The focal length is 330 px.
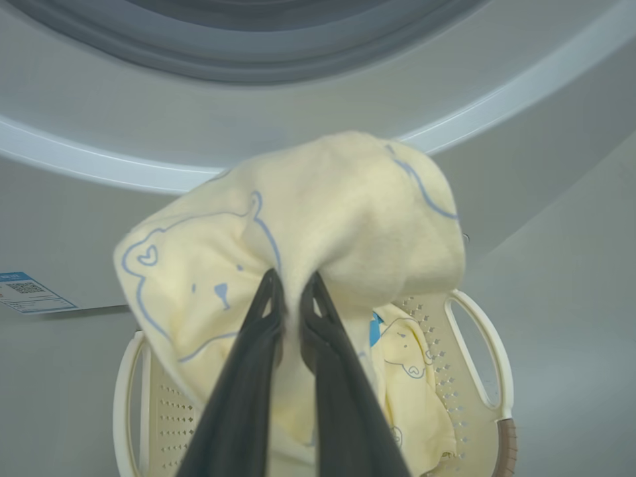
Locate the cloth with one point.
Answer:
(333, 218)

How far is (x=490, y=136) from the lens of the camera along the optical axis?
234 millimetres

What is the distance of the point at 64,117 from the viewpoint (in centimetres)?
17.7

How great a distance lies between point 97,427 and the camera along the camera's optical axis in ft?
1.080

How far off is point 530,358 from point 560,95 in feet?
1.198

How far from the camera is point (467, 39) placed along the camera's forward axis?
18.5 cm

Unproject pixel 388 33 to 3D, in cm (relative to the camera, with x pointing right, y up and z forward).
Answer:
(3.7, 10.9, 17.3)

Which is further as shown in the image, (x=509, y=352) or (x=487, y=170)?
(x=509, y=352)

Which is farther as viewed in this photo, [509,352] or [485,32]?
[509,352]

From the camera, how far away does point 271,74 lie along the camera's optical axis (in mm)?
181

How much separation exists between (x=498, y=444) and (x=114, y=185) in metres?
0.337

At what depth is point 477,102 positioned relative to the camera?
0.224 meters

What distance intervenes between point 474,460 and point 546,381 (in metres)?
0.238

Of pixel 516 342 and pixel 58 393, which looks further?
pixel 516 342

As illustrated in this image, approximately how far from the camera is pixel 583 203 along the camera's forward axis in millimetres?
622

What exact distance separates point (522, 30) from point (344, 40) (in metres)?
0.101

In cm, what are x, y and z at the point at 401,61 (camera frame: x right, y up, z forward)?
(4.8, 10.3, 19.0)

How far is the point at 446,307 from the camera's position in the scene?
0.315 meters
